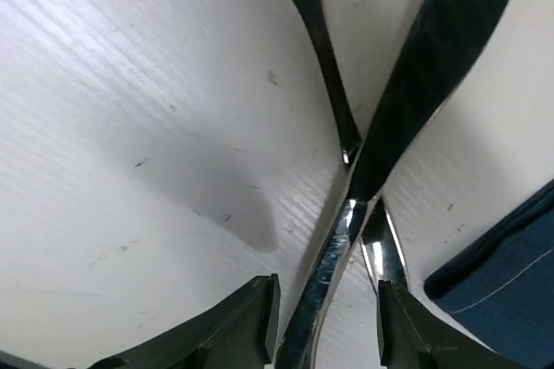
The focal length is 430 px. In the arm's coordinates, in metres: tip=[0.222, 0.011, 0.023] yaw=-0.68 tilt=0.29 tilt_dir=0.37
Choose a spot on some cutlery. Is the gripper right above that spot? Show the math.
Cutlery: pixel (418, 73)
Spot straight below the gripper: (321, 270)
Gap right in the picture: about 0.027 m
Gap up in the picture: about 0.070 m
Picture right, in the arm's axes = (cos(yaw), sin(yaw)) = (cos(-0.68), sin(-0.68)) = (0.778, -0.629)
Picture up, in the arm's axes = (-sin(yaw), cos(yaw)) = (0.629, 0.778)
Move = gap right * picture right + gap up * picture up = 0.027 * (0.778, -0.629) + 0.070 * (0.629, 0.778) = (0.065, 0.037) m
Target = tip + move = (0.222, 0.011) + (0.065, 0.037) = (0.287, 0.048) m
Distance to move = sqrt(0.065^2 + 0.037^2) = 0.075 m
Lined up (within 0.02 m)? 0.075 >= 0.02, so no
